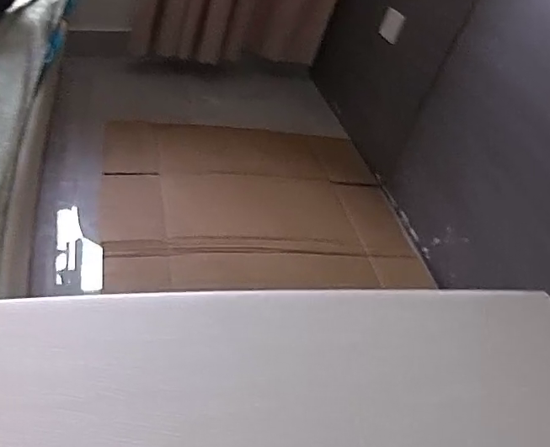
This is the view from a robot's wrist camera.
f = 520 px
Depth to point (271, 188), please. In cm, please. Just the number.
121.0

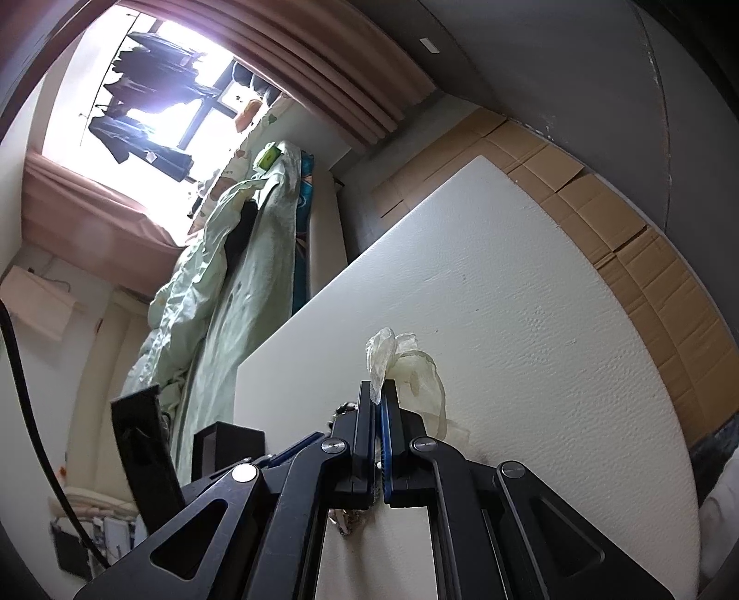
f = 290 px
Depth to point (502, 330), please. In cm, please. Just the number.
14.8

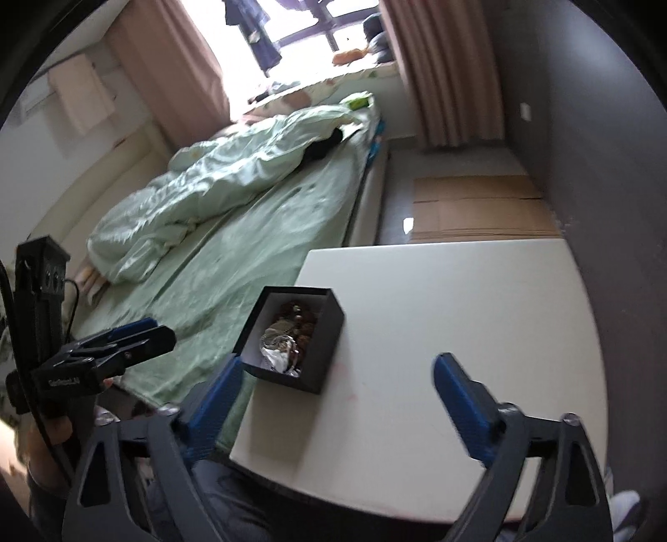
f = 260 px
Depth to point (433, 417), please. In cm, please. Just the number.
22.3

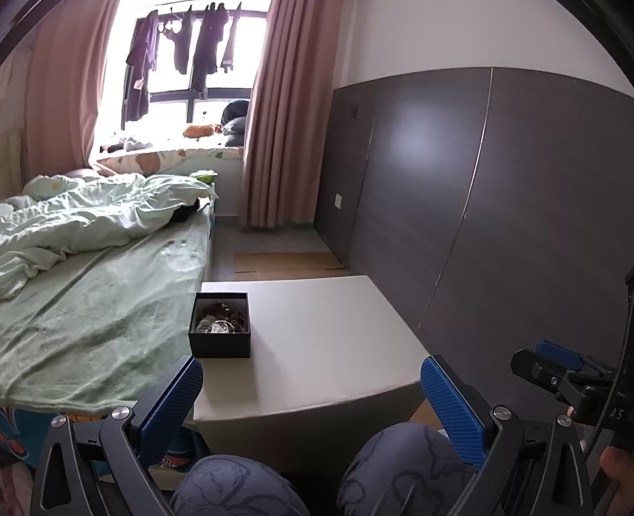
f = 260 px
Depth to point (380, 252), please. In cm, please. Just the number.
127.6

